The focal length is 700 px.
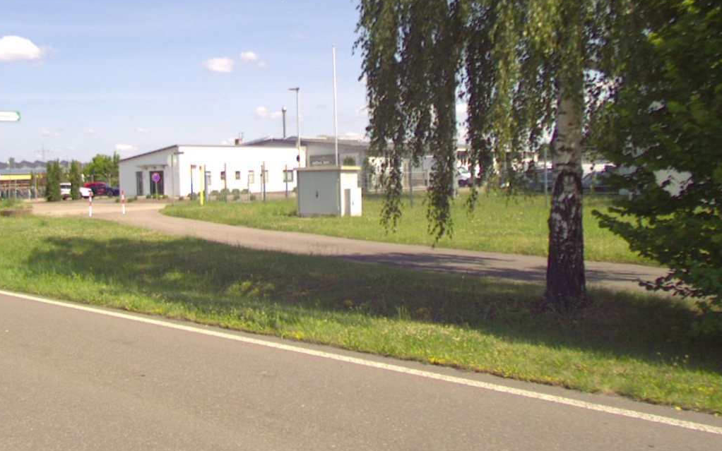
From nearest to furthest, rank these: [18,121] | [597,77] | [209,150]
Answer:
[597,77]
[18,121]
[209,150]

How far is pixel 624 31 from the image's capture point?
8.31 m

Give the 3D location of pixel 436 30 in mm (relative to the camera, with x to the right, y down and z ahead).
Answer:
(918, -2358, 8887)

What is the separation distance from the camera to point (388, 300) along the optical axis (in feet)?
33.2

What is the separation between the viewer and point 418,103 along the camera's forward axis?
9682 millimetres

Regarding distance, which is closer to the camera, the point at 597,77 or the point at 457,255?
the point at 597,77

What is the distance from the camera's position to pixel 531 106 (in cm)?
966

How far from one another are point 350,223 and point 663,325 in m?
13.8

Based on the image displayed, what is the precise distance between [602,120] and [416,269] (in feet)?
12.9

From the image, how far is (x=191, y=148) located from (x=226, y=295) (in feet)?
180

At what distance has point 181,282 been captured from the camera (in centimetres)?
1235

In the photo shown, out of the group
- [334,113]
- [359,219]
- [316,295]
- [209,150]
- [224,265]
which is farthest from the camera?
[209,150]

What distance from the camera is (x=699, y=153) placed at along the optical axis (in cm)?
673

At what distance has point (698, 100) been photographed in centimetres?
746

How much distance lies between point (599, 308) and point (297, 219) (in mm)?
15512

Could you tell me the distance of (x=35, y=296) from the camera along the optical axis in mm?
9911

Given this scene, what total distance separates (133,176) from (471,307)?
62.0 meters

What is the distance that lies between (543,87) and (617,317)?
2961mm

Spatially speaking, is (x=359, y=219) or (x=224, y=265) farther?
(x=359, y=219)

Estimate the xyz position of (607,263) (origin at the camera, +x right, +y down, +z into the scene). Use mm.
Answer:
(4137, 612, 12857)

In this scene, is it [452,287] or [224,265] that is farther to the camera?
[224,265]

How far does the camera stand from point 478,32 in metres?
9.57

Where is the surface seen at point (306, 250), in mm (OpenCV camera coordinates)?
(-1228, 526, 15502)
